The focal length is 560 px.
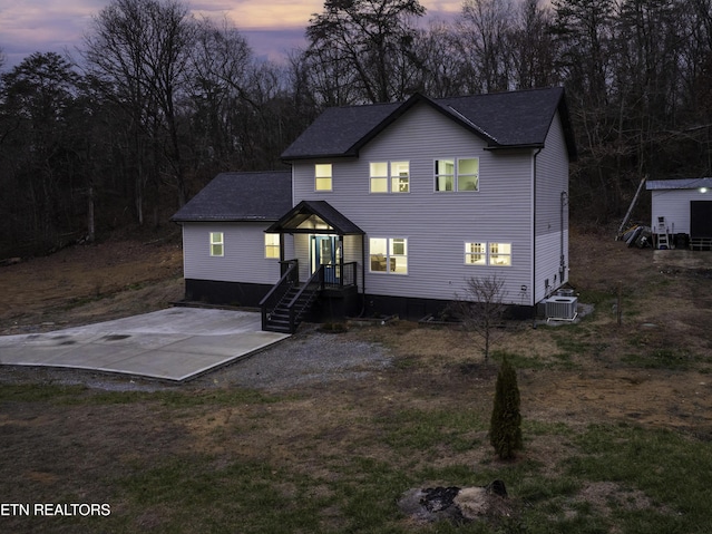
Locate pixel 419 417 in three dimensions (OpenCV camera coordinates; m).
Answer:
(1.18, 2.78, 10.38)

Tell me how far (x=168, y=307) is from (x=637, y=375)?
64.8 feet

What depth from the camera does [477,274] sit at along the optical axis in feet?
63.3

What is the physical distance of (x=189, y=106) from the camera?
5033 centimetres

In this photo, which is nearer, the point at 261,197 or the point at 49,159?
the point at 261,197

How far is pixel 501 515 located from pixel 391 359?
9.09 m

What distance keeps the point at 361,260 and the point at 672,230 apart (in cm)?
1819

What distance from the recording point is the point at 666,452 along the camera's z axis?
7.98 meters

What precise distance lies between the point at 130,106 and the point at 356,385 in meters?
41.0

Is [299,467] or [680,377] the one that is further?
[680,377]

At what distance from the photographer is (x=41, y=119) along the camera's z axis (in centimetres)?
4713

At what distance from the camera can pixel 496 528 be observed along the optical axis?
608cm

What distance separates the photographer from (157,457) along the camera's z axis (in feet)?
29.0

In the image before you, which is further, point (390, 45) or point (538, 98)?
point (390, 45)

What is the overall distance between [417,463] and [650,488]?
9.93 ft

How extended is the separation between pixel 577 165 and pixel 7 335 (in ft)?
113

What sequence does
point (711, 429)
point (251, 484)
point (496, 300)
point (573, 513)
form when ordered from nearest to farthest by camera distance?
point (573, 513)
point (251, 484)
point (711, 429)
point (496, 300)

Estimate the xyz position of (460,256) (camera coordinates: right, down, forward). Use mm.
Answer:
(3660, -351, 19597)

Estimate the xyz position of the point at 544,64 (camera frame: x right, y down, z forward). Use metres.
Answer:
(13.48, -14.52, 40.17)

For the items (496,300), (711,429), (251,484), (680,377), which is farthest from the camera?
(496,300)

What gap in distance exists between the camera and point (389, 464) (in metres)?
8.20

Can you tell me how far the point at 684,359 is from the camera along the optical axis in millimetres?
13633

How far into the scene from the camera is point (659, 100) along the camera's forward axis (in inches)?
1507
